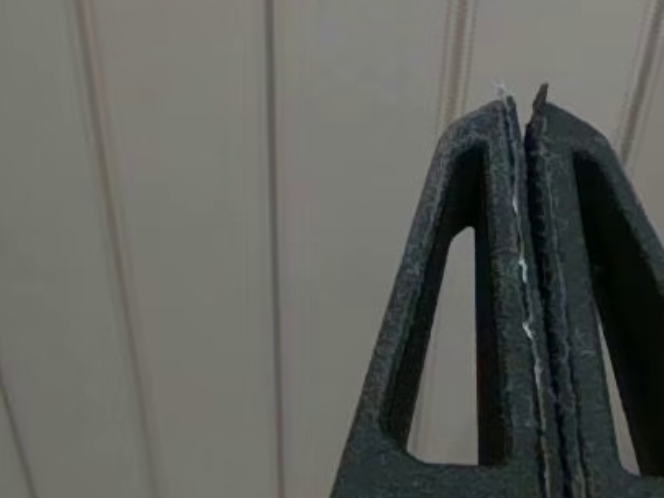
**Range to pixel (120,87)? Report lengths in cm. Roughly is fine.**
About 73 centimeters

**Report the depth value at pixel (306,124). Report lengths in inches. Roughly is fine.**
About 29 inches

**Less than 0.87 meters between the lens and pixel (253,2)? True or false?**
True

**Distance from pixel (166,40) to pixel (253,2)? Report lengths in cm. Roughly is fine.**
About 7 centimeters

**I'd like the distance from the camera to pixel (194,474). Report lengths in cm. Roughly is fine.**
About 107 centimeters

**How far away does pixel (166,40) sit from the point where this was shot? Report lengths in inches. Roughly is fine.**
About 27 inches

